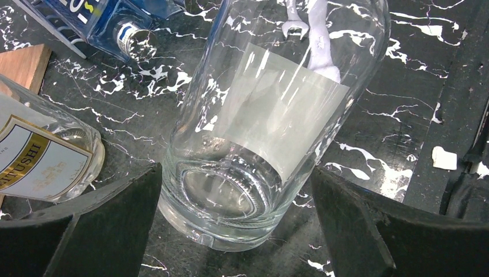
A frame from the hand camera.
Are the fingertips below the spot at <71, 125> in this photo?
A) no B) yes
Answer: B
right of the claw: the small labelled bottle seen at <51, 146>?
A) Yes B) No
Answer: B
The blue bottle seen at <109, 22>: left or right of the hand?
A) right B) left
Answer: B
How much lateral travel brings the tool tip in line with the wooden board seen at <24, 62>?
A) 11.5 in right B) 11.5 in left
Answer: B
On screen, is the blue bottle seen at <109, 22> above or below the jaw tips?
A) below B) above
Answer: B
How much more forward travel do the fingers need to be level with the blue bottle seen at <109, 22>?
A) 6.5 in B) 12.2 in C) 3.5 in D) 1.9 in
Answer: A
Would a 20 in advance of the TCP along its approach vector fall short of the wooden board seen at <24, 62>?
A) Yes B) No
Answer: B
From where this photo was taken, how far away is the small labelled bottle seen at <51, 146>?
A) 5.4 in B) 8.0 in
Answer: B
